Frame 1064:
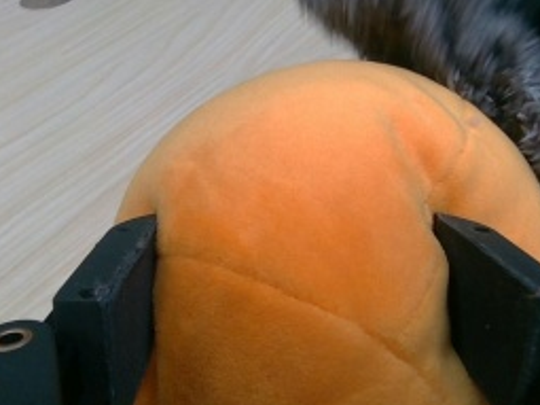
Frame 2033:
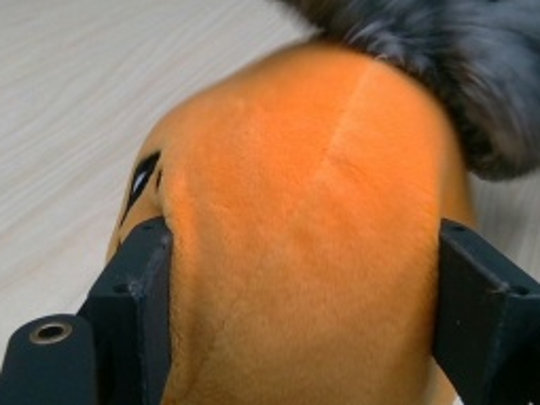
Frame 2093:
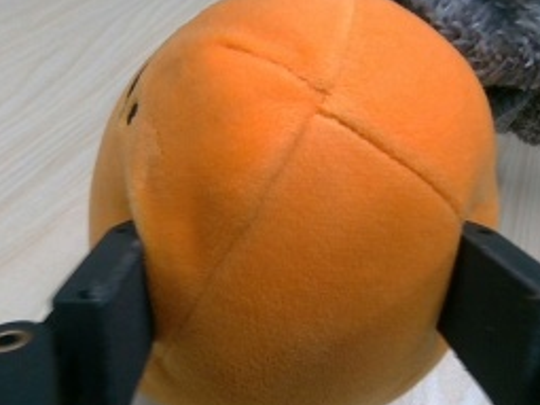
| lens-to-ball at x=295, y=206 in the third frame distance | 74 millimeters |
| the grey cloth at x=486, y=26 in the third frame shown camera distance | 132 millimeters |
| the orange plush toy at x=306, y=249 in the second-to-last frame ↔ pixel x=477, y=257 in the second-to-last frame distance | 30 millimeters |
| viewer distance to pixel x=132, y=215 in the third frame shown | 86 millimeters |
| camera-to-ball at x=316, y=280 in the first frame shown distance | 80 millimeters |
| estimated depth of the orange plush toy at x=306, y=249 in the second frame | 82 millimeters |
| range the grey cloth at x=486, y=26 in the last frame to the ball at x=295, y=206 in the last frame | 96 millimeters |
